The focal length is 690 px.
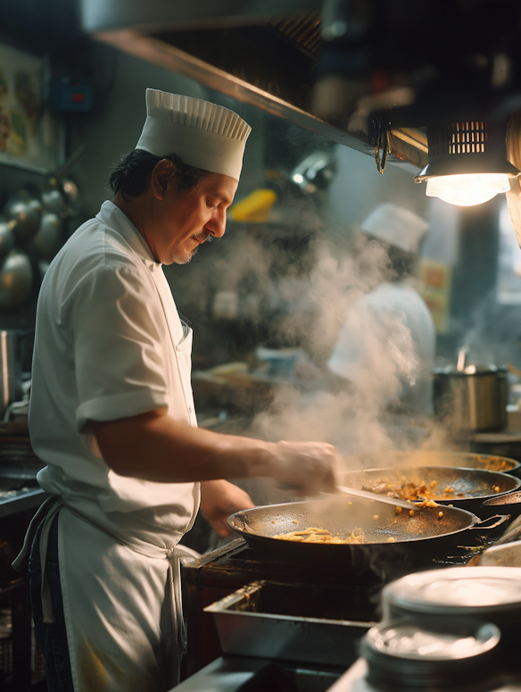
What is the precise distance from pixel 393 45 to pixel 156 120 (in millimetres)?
1136

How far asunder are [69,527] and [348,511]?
89 centimetres

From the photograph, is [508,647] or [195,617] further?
[195,617]

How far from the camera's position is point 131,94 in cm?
615

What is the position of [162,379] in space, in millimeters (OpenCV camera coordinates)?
(-238, 80, 1681)

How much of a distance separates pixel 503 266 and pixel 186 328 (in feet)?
23.0

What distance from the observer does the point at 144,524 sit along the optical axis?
6.15 feet

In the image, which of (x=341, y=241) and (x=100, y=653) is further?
(x=341, y=241)

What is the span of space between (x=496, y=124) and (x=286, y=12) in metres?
1.23

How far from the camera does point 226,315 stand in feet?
21.6

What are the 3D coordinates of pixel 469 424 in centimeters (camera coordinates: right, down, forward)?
(116, 44, 385)

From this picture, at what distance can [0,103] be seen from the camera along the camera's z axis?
5.21 meters

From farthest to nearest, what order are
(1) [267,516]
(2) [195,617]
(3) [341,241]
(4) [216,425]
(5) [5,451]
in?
(3) [341,241] > (4) [216,425] > (5) [5,451] > (1) [267,516] > (2) [195,617]

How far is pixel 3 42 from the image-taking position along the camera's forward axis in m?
5.22

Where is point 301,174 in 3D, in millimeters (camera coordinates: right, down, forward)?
(400, -1687, 6807)

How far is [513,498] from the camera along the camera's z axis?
2.19 m

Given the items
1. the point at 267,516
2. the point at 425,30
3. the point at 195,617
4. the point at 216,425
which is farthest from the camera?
the point at 216,425

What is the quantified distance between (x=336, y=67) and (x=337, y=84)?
0.09 ft

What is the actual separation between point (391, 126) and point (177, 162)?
722 mm

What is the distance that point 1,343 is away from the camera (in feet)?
12.8

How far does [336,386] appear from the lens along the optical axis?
458 cm

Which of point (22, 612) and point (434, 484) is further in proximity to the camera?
point (22, 612)

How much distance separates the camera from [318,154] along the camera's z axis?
6920 millimetres
